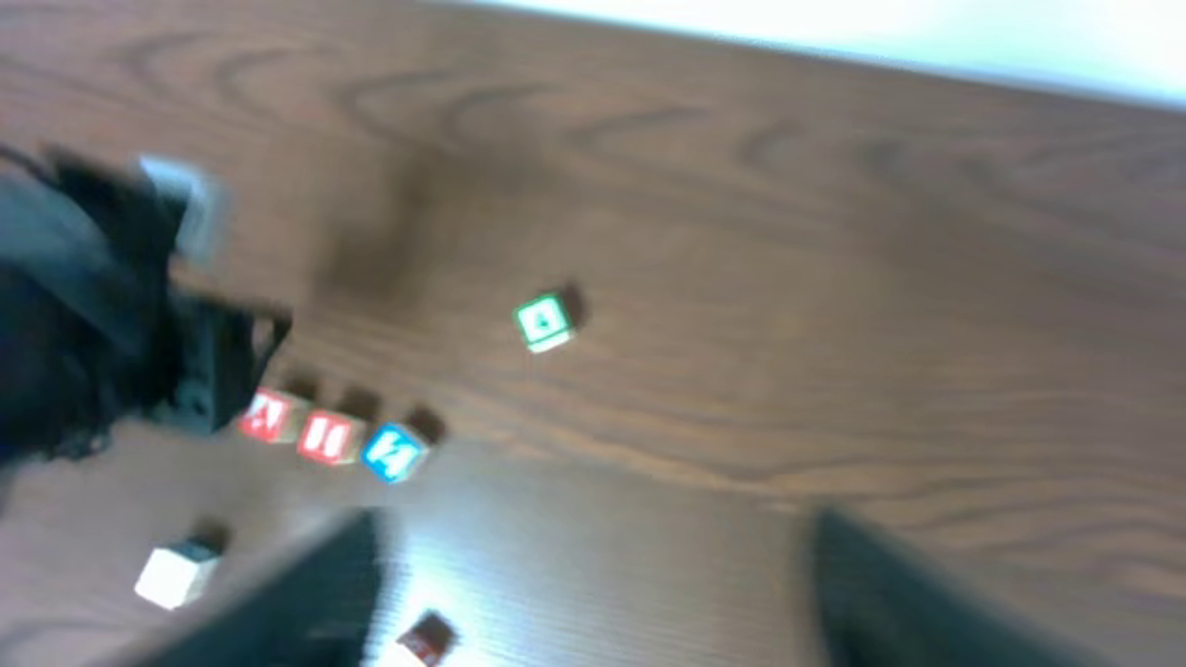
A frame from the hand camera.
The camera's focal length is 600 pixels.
Is the block seen at (x=171, y=584) more than 2.4 centimeters in width?
Answer: yes
Before I do anything, I need to know how wide the green-marked cube seen at (x=545, y=323) is. Tell me briefly.
Answer: Probably around 3.3 centimeters.
How far away from the viewer does the block seen at (x=171, y=584) sit? Tell me briefly.
Answer: Estimated at 40.2 centimeters.
Estimate the distance between the camera and the green-marked cube seen at (x=545, y=323). Tell me briefly.
Answer: Looks like 41.6 centimeters.
